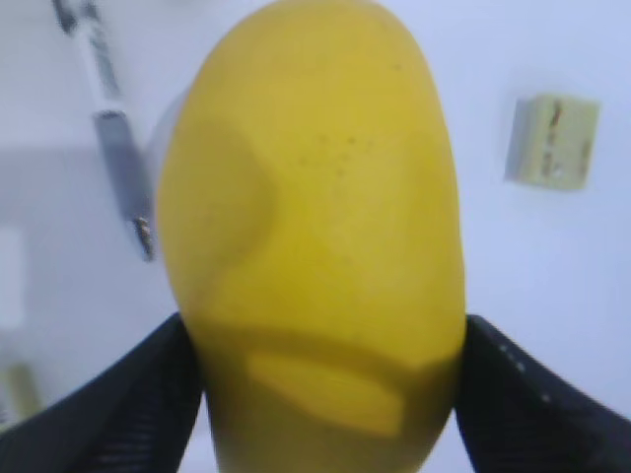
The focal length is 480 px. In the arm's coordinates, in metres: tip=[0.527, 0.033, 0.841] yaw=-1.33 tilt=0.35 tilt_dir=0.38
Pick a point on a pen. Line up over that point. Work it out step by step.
Pen: pixel (80, 22)
Where the gripper would land: (326, 361)
Error right in the image ≈ -0.090 m
Error up in the image ≈ 0.102 m
Image right, in the arm's axes = (cos(yaw), sin(yaw)) = (cos(-1.33), sin(-1.33)) = (0.238, -0.971)
Image up, in the arm's axes = (-sin(yaw), cos(yaw)) = (0.971, 0.238)
Move = error right × image right + error up × image up = -0.090 × (0.238, -0.971) + 0.102 × (0.971, 0.238) = (0.078, 0.112) m
Target = tip + move = (0.527, 0.033) + (0.078, 0.112) = (0.605, 0.145) m
Length of the move = √(0.078² + 0.112²) = 0.136 m
Lined up before moving (within 0.02 m)? 0.136 ≥ 0.02, so no
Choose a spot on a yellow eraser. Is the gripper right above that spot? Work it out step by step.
Yellow eraser: pixel (553, 158)
Where the gripper would land: (326, 361)
Error right in the image ≈ 0.079 m
Error up in the image ≈ 0.056 m
Image right, in the arm's axes = (cos(yaw), sin(yaw)) = (cos(-1.33), sin(-1.33)) = (0.238, -0.971)
Image up, in the arm's axes = (-sin(yaw), cos(yaw)) = (0.971, 0.238)
Move = error right × image right + error up × image up = 0.079 × (0.238, -0.971) + 0.056 × (0.971, 0.238) = (0.073, -0.063) m
Target = tip + move = (0.527, 0.033) + (0.073, -0.063) = (0.600, -0.030) m
Length of the move = √(0.073² + (-0.063)²) = 0.096 m
Lined up (within 0.02 m)? 0.096 ≥ 0.02, so no
